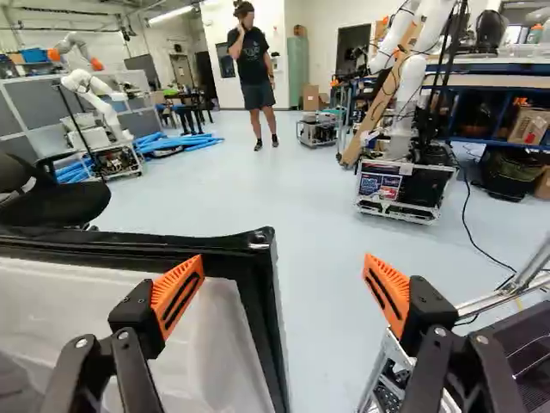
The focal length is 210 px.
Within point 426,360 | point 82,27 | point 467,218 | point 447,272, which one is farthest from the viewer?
point 82,27

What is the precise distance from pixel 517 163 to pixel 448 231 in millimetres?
918

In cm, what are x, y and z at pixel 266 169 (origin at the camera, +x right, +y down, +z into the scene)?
(-20.6, -56.3, 259.1)

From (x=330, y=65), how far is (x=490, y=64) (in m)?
6.317

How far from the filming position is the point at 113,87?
2.743m

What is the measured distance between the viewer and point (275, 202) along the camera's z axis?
1889mm

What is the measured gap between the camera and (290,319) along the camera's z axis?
963mm

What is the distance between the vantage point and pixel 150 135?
11.679ft

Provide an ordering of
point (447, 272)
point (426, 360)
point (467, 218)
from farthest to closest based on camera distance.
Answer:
point (467, 218)
point (447, 272)
point (426, 360)

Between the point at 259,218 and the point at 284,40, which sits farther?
the point at 284,40

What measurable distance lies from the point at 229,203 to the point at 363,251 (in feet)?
4.060

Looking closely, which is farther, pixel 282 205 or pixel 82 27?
pixel 82 27

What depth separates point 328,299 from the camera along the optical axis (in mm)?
1038

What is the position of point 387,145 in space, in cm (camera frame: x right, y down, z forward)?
(77.4, -51.2, 152.4)

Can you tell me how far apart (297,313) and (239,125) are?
17.262 feet

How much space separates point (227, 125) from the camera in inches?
212.34

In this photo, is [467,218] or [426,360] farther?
[467,218]

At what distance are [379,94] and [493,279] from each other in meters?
1.760

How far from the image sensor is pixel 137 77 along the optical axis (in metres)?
3.228

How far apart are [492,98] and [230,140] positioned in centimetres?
362.8

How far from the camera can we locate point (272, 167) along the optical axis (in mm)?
2654

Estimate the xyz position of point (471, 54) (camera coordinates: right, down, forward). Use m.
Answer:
(1.591, -1.353, 1.663)

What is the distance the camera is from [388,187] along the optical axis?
55.72 inches
